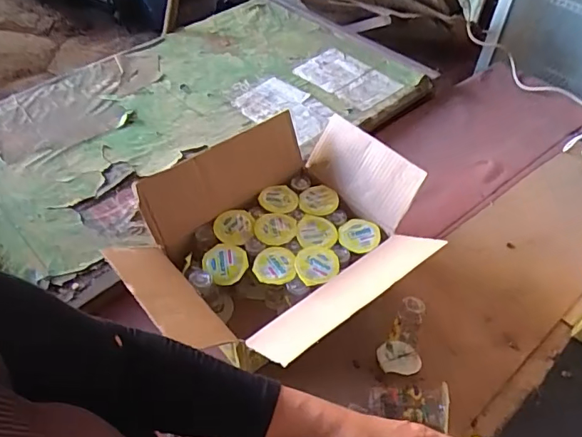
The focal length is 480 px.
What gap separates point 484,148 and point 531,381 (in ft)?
1.90

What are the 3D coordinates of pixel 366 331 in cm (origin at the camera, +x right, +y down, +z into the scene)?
(12.8, 19.2, 81.7)

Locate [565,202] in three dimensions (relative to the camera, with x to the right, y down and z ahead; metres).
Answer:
(0.597, -0.034, 1.065)

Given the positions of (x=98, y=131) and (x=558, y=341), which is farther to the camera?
(x=98, y=131)

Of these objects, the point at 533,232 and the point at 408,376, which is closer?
the point at 408,376

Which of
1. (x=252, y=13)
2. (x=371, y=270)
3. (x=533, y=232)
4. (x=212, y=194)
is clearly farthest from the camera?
(x=252, y=13)

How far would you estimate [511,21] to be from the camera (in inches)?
58.99

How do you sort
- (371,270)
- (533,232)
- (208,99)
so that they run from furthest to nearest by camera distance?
(208,99) → (533,232) → (371,270)

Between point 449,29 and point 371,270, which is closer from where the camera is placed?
point 371,270

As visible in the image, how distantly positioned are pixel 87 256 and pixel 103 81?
0.56 metres

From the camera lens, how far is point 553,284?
93.8 centimetres

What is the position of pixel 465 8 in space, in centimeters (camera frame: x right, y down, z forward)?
(55.3, -66.8, 155.9)

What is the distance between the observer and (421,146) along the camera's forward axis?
3.881 feet

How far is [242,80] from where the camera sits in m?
1.24

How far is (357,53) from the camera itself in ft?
4.51

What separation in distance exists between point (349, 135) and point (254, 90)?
424 mm

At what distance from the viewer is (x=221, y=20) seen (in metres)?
1.47

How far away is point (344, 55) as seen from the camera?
136.8 centimetres

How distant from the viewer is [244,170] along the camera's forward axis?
2.810 ft

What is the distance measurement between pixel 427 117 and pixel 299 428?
3.233 feet

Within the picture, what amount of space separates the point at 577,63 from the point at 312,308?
4.334ft

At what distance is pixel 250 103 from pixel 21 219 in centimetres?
58.8

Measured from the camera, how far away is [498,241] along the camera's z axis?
1.01 m
